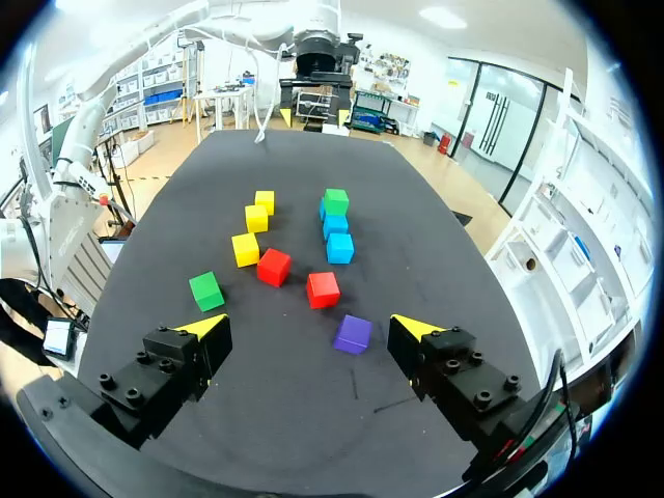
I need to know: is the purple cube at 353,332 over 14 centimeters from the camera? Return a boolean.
True
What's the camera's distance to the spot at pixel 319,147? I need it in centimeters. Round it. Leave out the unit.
62
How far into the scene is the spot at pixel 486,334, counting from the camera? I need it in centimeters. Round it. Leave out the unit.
24
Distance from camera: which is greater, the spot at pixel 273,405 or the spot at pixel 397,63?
spot at pixel 397,63
